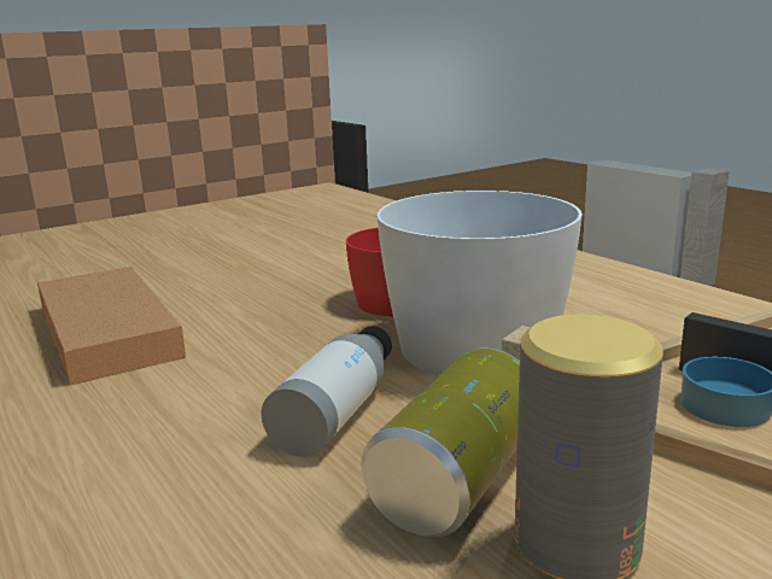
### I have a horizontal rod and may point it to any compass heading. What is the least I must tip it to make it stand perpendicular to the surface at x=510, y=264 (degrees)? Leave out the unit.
5

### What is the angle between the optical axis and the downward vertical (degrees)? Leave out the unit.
70

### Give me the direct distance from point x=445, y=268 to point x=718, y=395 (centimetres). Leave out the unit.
20.6

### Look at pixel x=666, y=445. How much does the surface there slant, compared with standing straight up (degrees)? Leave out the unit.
0

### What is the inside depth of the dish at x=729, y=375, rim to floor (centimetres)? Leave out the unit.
1.8

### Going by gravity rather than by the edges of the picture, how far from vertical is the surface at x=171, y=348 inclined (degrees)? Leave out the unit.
0

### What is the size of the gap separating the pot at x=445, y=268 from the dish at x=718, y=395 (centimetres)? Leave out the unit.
10.0

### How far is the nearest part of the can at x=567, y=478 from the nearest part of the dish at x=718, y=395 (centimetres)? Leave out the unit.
14.0

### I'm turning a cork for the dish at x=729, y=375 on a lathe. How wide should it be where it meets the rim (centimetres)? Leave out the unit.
5.9

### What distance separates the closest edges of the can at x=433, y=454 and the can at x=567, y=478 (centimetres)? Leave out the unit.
1.5

